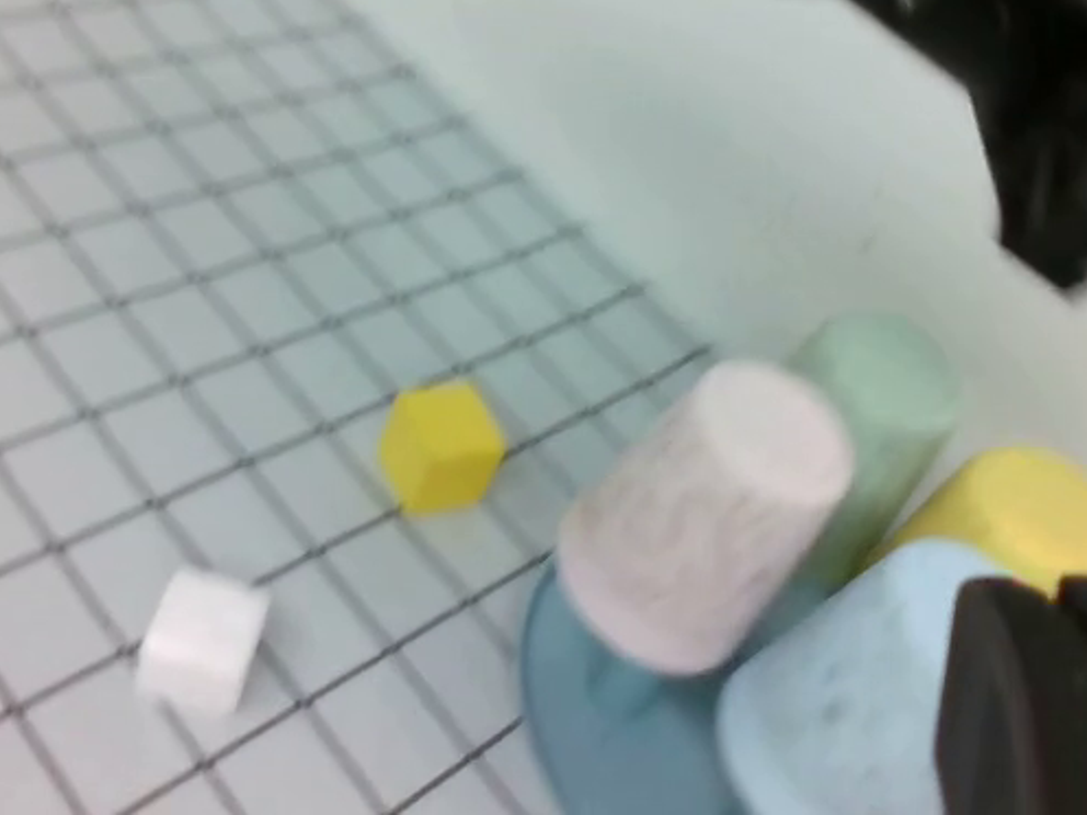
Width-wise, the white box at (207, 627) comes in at 3.3 centimeters.
